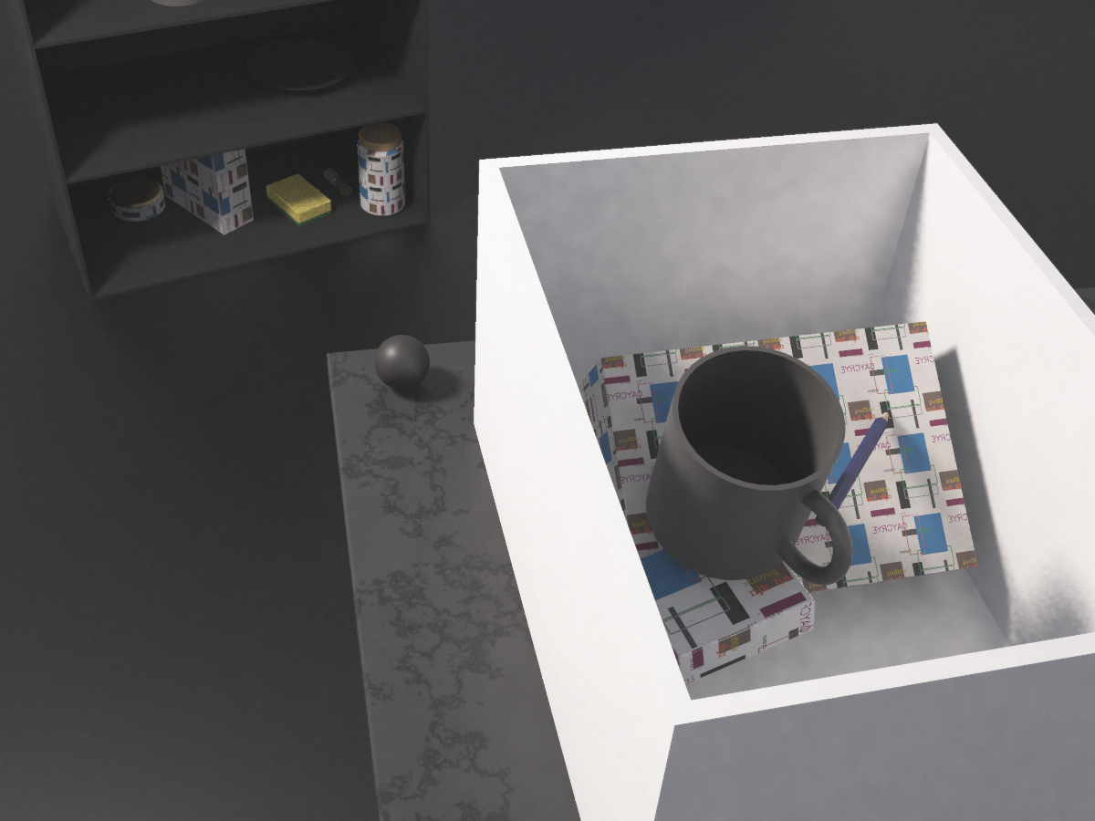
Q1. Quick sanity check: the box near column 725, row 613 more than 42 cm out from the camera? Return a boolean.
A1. true

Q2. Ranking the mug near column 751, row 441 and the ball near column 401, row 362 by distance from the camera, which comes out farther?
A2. the ball

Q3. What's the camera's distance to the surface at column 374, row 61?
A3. approximately 211 cm

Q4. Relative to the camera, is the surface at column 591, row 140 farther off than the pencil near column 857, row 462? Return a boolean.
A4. true

